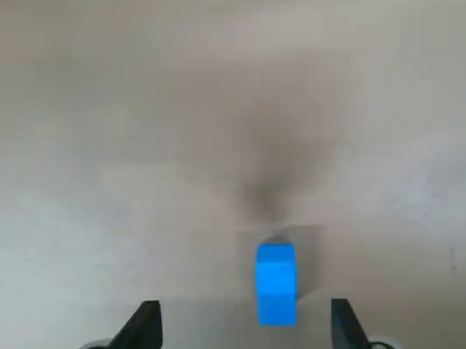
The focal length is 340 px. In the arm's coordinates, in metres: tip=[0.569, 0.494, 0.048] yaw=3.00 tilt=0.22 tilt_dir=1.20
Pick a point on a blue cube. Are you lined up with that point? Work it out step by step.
Blue cube: at (275, 284)
Where the gripper would land: (255, 261)
Gap right in the image ~ 0.012 m
Gap up in the image ~ 0.004 m
Image right, in the arm's axes = (cos(yaw), sin(yaw)) = (cos(3.00), sin(3.00)) = (-0.990, 0.141)
Image up, in the arm's axes = (-sin(yaw), cos(yaw)) = (-0.141, -0.990)
Move = gap right * image right + gap up * image up = 0.012 * (-0.990, 0.141) + 0.004 * (-0.141, -0.990) = (-0.012, -0.002) m
Goal = tip + move = (0.569, 0.494) + (-0.012, -0.002) = (0.557, 0.492) m
Distance to move = sqrt((-0.012)**2 + (-0.002)**2) = 0.012 m
Lined up (within 0.02 m)? 0.012 < 0.02, so yes
